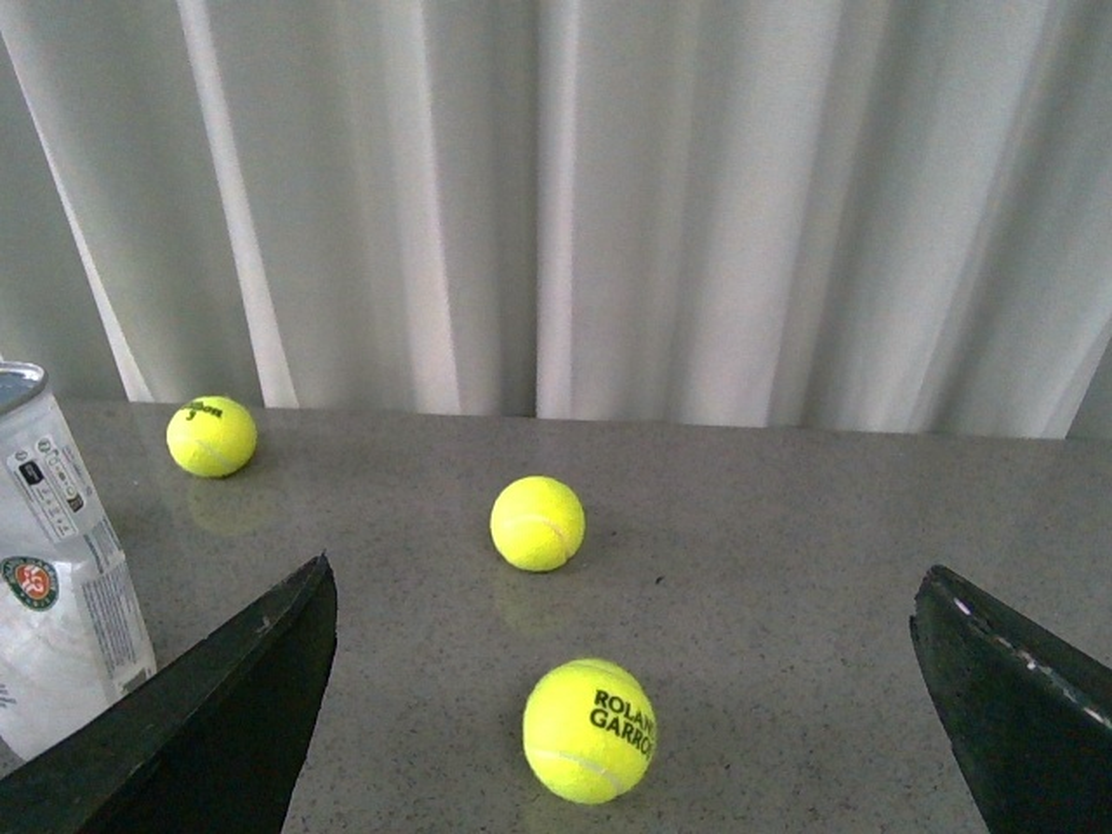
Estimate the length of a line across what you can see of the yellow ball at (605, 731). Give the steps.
True size ~ 6.5 cm
Edge pixels: (523, 731), (655, 731)
Size in the image = 655 - 523 = 132 px
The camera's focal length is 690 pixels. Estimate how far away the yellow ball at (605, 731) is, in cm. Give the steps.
Depth = focal length * true size / size in the image = 690 * 6.5 / 132 = 34.0 cm
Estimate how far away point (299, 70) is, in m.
0.560
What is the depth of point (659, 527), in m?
0.560
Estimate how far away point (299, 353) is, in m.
0.682
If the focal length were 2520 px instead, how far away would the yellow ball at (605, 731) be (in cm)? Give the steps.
Depth = focal length * true size / size in the image = 2520 * 6.5 / 132 = 124.1 cm
